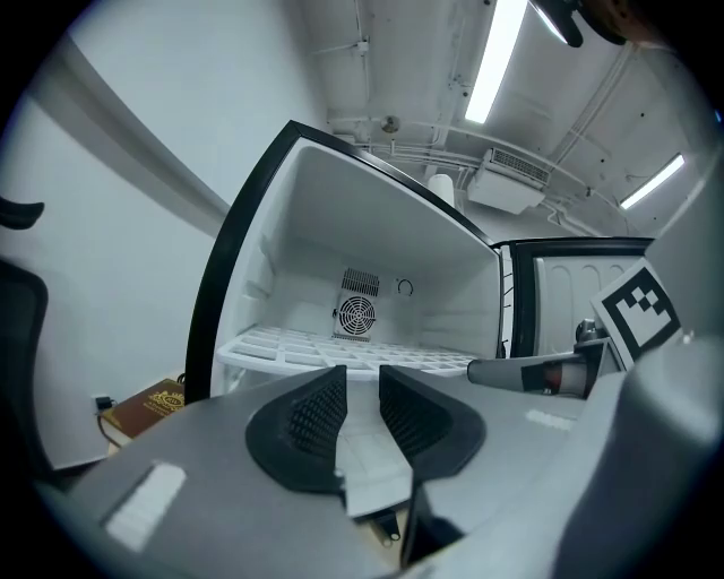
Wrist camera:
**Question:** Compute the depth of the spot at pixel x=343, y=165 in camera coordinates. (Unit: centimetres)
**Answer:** 16.3 cm.

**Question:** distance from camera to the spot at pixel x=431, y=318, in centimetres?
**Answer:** 38.8 cm.

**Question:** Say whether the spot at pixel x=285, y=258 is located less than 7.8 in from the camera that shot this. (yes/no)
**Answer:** No.

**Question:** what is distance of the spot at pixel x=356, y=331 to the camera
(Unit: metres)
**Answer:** 0.352 m.

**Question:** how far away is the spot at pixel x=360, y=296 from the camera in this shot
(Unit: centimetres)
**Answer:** 36.8 cm.

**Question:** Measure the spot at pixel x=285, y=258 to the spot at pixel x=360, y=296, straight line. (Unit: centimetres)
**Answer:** 17.1 cm.

